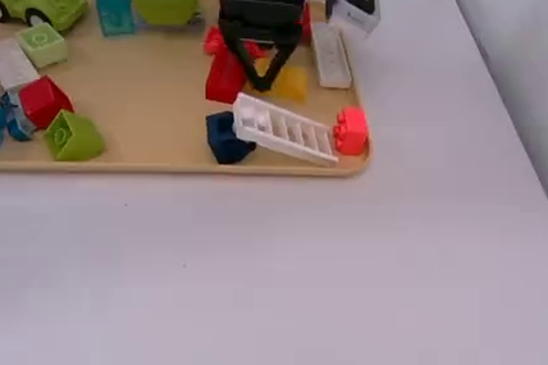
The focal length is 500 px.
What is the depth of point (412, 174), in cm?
48.0
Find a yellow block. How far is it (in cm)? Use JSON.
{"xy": [290, 83], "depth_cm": 49.2}
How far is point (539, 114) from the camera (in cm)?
53.9
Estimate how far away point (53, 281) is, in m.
0.366
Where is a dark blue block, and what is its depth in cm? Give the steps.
Location: (231, 150)
Opposite edges: (208, 115), (241, 159)
Size in the image = sqrt((241 - 208)**2 + (159 - 115)**2) = 55 px
Actual size ~ 4.6 cm
Distance from the camera = focal length * actual size / size in the image = 500 * 4.6 / 55 = 41.8 cm
